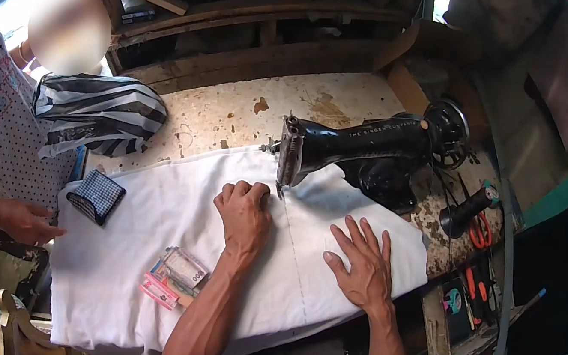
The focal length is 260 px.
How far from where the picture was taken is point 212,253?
0.43 m

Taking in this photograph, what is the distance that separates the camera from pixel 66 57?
40.8cm

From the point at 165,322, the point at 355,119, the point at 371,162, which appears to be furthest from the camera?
the point at 355,119

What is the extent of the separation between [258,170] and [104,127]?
320 millimetres

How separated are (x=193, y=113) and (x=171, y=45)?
10.24 inches

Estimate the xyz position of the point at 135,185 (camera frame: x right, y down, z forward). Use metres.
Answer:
(-0.300, 0.015, 0.473)

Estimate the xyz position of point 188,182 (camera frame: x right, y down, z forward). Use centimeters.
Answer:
(-18.4, 0.9, 48.4)

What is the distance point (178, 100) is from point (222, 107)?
0.12 meters

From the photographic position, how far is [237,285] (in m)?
0.37

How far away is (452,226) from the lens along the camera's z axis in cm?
49.1

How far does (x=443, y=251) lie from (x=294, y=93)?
0.51m

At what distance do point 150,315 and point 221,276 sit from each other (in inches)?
5.69

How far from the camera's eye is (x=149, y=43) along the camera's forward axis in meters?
0.57

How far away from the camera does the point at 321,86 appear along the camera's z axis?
2.205ft

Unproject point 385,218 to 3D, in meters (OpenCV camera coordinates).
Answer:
(0.203, 0.077, 0.489)

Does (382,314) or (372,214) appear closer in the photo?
(382,314)

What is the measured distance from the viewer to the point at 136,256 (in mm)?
399

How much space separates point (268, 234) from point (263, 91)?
374 millimetres

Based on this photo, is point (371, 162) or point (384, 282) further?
point (371, 162)

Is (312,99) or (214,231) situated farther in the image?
(312,99)

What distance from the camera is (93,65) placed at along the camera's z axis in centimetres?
44.2

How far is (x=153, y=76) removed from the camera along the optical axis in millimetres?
664

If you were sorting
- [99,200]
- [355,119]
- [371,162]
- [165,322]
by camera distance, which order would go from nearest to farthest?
[165,322] < [99,200] < [371,162] < [355,119]
